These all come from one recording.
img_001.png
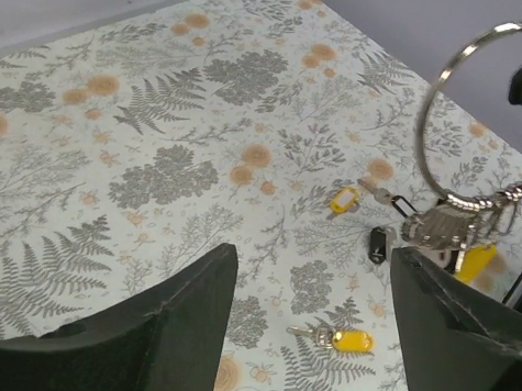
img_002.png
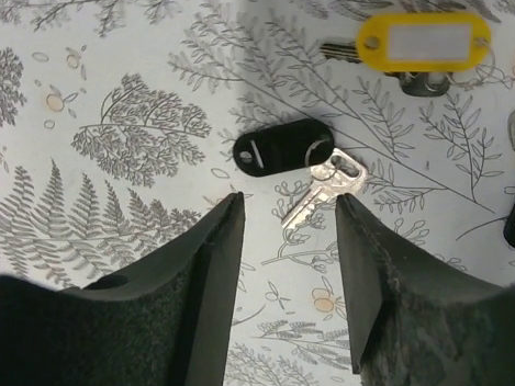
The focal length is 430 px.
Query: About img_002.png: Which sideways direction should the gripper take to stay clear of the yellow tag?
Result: Left
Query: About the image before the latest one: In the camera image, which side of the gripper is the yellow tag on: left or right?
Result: Right
